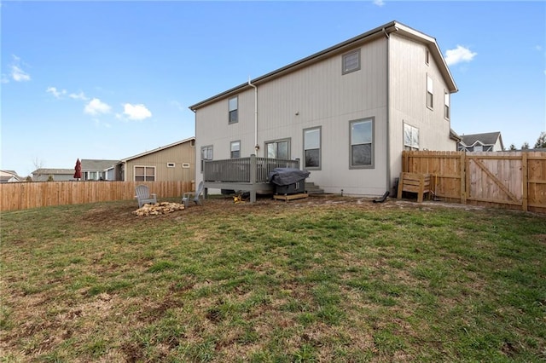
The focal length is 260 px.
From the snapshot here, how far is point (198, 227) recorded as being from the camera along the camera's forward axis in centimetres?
606

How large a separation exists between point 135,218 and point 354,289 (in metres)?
6.82

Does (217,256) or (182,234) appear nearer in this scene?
(217,256)

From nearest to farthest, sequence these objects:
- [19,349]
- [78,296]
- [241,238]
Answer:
[19,349], [78,296], [241,238]

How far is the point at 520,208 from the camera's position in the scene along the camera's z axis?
684cm

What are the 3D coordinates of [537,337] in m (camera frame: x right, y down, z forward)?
(2.21, 1.31, 2.17)

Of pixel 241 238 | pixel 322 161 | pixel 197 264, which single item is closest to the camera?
pixel 197 264

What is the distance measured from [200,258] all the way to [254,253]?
836 millimetres

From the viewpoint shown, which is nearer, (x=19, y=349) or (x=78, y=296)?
(x=19, y=349)

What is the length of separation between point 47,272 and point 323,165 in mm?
8953

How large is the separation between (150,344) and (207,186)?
30.1ft

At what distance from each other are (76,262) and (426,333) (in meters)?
4.89

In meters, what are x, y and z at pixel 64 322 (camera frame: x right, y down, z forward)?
(-2.05, 1.39, 2.55)

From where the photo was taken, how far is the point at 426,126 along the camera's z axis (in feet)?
37.2

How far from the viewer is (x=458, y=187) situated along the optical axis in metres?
8.06

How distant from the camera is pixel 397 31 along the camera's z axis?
9039 mm

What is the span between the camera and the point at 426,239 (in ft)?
14.8

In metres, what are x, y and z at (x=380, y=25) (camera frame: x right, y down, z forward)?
(3.65, -5.34, 8.84)

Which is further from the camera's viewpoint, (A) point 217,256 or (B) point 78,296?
(A) point 217,256

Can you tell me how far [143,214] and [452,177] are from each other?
9.75m

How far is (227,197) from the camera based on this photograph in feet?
39.4

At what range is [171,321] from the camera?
2463mm

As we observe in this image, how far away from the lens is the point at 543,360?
1928 mm
